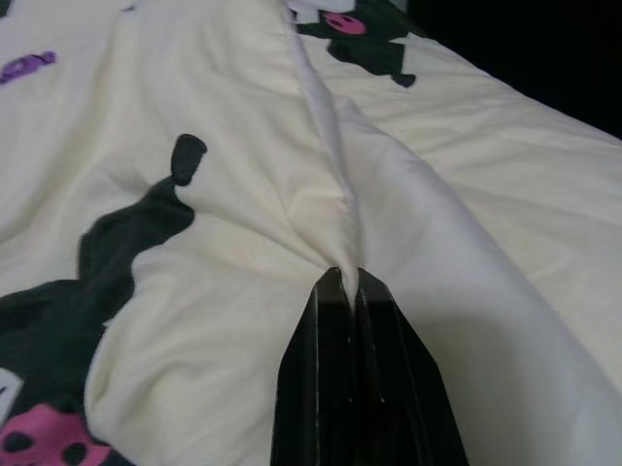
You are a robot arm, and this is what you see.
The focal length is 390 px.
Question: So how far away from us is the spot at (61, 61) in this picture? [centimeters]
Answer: Approximately 23.5 cm.

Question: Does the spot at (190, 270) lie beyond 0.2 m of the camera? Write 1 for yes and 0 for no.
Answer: 0

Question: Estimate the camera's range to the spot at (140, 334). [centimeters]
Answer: Approximately 11.4 cm.

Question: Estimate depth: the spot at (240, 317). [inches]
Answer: Approximately 4.4 in.

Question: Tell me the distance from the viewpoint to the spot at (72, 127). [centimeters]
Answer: Approximately 19.4 cm.

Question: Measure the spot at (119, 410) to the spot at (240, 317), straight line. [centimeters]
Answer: Approximately 4.0 cm.

